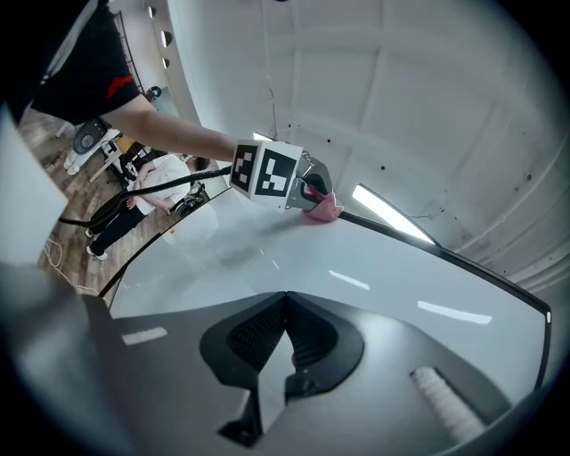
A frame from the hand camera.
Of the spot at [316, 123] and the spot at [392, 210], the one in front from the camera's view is the spot at [392, 210].
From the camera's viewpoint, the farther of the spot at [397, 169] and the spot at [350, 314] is the spot at [397, 169].
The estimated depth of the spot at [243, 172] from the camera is 15.3 centimeters.
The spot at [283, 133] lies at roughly 273.1 centimeters from the camera.
